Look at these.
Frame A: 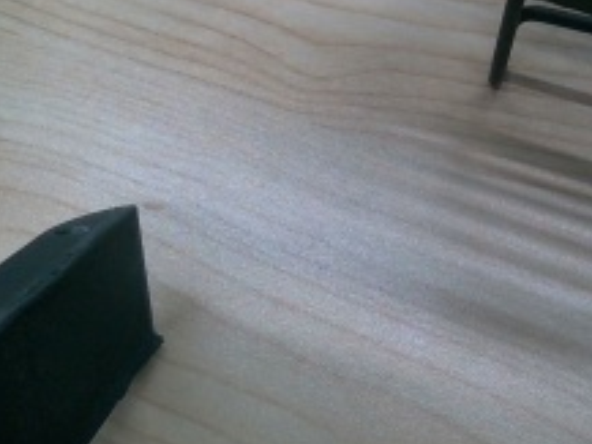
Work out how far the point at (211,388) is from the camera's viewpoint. 9.7 centimetres.
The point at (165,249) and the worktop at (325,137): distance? 3.5 centimetres.
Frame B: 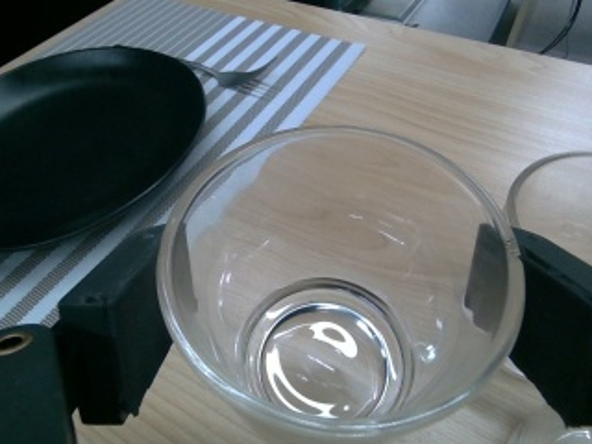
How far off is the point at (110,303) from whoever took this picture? 6.4 centimetres.
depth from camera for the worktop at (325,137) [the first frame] 11.2 centimetres.
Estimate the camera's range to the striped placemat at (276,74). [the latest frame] 35.7 centimetres.
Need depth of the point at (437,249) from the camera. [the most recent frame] 10.3 centimetres.
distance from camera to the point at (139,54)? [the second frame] 34.2 centimetres.
